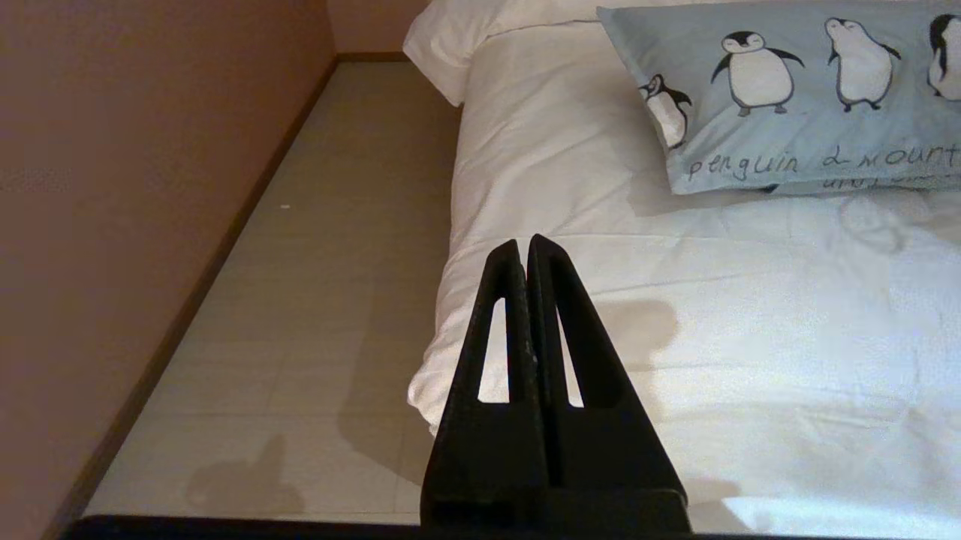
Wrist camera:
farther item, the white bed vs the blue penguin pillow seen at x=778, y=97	The blue penguin pillow
